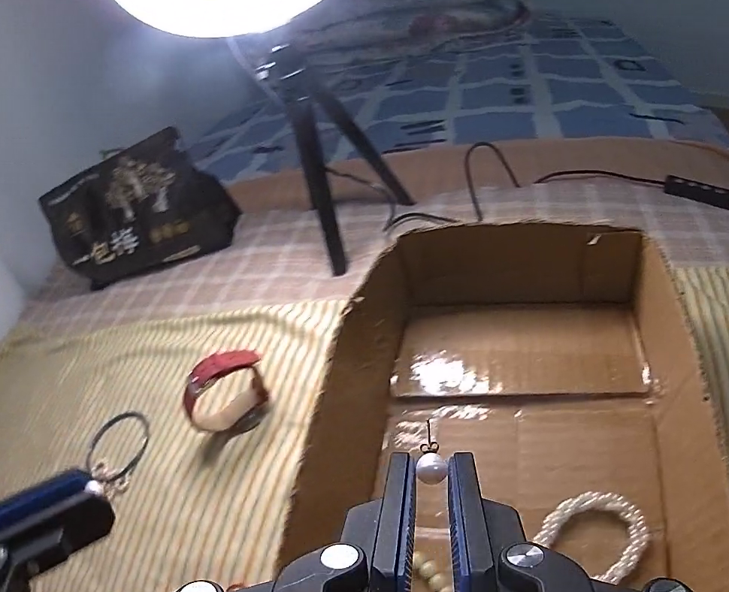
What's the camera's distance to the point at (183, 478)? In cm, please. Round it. 28
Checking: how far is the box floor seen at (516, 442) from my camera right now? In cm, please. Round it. 23
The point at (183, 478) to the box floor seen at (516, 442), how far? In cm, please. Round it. 22
